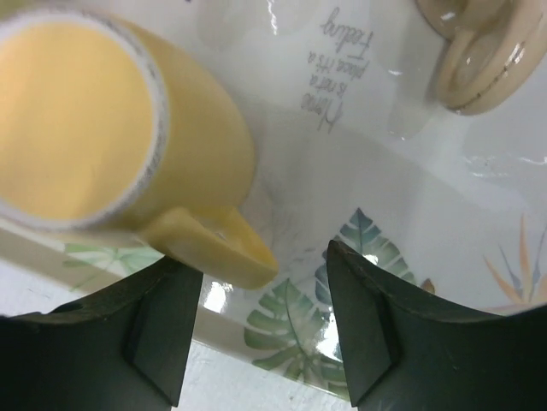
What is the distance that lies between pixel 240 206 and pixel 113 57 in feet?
0.365

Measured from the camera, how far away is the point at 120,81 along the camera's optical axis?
7.9cm

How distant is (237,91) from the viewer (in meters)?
0.179

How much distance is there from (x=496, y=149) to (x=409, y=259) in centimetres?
7.5

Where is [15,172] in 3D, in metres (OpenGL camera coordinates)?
(-0.061, 0.008, -0.079)

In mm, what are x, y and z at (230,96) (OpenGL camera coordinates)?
(-22, 57, -179)

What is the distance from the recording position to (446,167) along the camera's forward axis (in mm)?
179

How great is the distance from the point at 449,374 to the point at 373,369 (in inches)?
1.25

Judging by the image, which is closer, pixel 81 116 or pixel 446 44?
pixel 81 116

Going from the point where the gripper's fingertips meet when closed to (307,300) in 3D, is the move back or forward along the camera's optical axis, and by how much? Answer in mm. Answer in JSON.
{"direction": "forward", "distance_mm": 35}

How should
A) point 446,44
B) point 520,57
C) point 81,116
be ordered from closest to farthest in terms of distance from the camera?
point 81,116 → point 520,57 → point 446,44

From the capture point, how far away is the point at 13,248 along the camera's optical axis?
0.616ft

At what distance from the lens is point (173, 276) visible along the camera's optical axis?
10.1 centimetres

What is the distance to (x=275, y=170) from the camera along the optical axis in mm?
181

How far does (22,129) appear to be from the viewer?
0.257 feet

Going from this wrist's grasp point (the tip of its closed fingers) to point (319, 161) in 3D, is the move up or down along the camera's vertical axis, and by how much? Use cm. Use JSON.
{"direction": "up", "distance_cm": 4.2}

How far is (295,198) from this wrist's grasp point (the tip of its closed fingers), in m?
0.042

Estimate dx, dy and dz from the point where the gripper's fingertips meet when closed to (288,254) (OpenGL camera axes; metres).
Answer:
(0.012, -0.009, -0.034)

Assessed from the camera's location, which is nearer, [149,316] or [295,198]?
[149,316]

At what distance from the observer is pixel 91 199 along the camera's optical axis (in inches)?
3.11

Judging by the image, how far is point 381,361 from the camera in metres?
0.078

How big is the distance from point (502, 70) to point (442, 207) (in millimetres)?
78

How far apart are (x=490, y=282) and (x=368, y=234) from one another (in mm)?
72

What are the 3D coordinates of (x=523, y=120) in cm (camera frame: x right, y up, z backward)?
(13.5, 4.5, -17.8)

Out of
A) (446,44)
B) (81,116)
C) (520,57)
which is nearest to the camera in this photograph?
(81,116)

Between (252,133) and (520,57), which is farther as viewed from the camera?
(252,133)
